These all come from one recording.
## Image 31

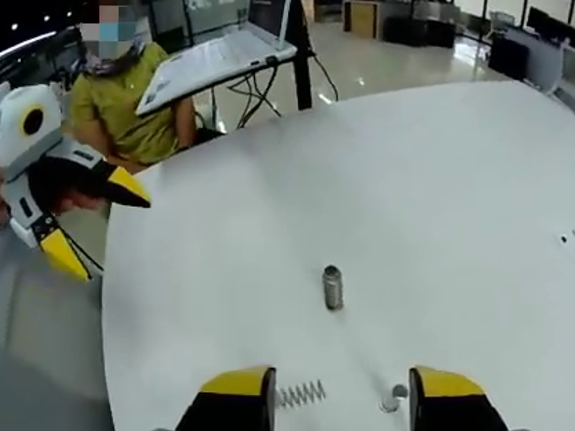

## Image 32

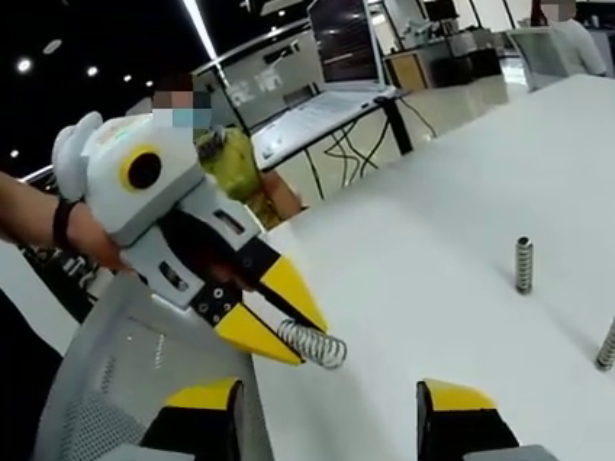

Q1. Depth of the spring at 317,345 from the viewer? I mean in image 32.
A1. Roughly 5.7 in from the viewpoint.

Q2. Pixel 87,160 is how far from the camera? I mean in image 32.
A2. Around 5.5 in.

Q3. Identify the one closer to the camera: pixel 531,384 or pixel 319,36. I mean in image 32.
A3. Pixel 531,384, by the look of it.

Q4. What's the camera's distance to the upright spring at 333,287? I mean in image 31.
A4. Roughly 9.1 in from the viewpoint.

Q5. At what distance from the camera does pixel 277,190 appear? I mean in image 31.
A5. 15.7 in, roughly.

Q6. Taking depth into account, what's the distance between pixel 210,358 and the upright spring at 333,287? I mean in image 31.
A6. Looks like 5.4 in.

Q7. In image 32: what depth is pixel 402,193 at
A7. It's about 18.6 in away.

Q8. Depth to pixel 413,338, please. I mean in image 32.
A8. That's 9.9 in.

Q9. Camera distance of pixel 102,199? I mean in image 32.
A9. About 5.6 in.

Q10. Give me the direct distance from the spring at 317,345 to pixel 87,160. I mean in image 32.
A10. Best guess: 6.5 in.

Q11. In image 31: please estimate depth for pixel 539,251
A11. About 10.1 in from the camera.

